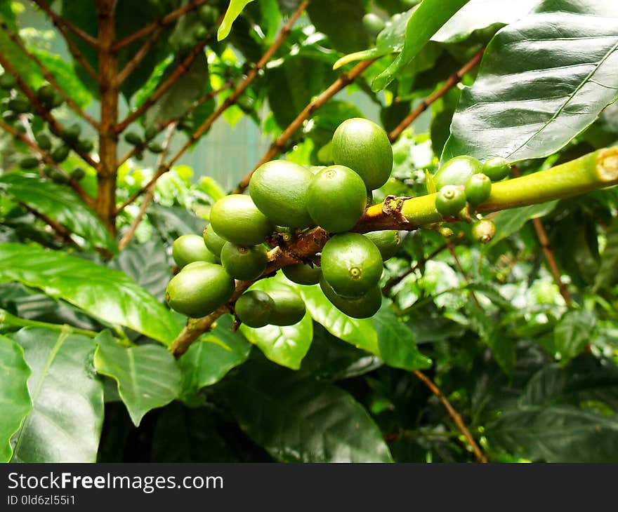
From this vantage point, how far off is the cluster of green coffee berry near [281, 224], in centimetres? Leave out the unit.

16.8

Work out how far the thin twig near [304, 116] is from the camera's viewpoint. In centimetres, please. Leave out the unit.

30.7

Tell me the distance from the viewpoint to the green coffee cherry near [254, 308]. In centimetres, please. Leave out the unit.

18.3

Which is the more faraway one, the green leaf near [303, 417] or the point at [18, 374]?

green leaf near [303, 417]

What distance separates the point at [616, 55] from the camera, in centimetres? Leave out the unit.

17.4

is the point at [284, 194] closer than 7 cm to the camera
(yes/no)

No.

Let me know the depth of the point at [532, 106]. In centimetres, please. Leave out the unit.

17.2

